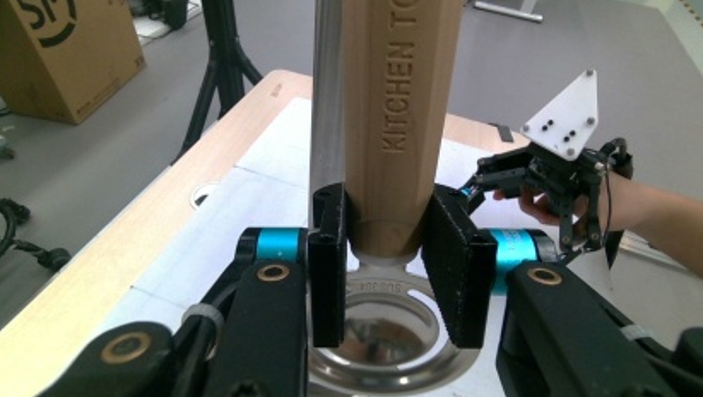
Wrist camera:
A string stretched from pixel [548, 86] to pixel [40, 209] would measure 2.38 metres.
In terms of distance to the camera, between pixel [478, 91] and pixel [82, 278] the larger belongs to pixel [478, 91].
Pixel [548, 86] sits 2.05 metres from the camera.
Looking at pixel [638, 45] and pixel [695, 129], the one further back is pixel [638, 45].
The depth of pixel [606, 50] is 2.47 metres.
Judging by eye, pixel [40, 209] is 1.21 metres from the camera.
The real-world distance between pixel [695, 129] and pixel [638, 45] is approximately 1.02 metres.
Pixel [82, 278] lies at a distance from pixel [606, 50] of about 3.08 metres.
